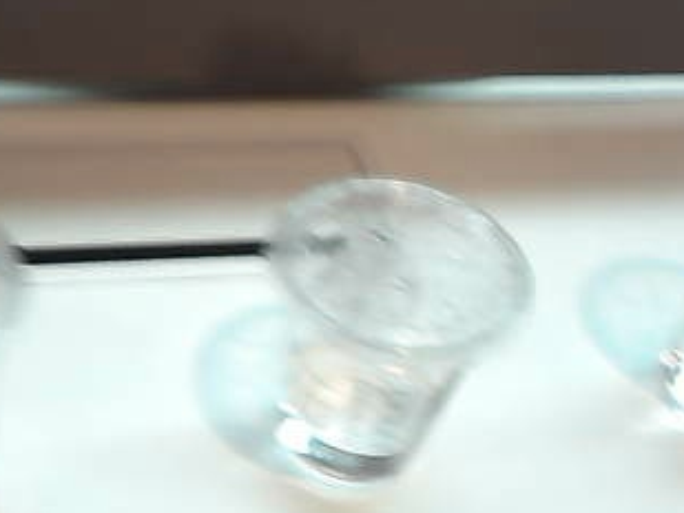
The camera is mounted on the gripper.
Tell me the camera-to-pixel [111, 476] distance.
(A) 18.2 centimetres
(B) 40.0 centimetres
(B) 40.0 centimetres
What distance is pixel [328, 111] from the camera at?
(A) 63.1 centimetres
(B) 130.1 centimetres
(A) 63.1 centimetres
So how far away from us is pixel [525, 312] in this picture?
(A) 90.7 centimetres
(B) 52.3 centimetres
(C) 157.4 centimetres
(B) 52.3 centimetres
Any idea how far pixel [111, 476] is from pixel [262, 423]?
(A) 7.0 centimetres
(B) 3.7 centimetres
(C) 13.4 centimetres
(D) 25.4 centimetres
(A) 7.0 centimetres
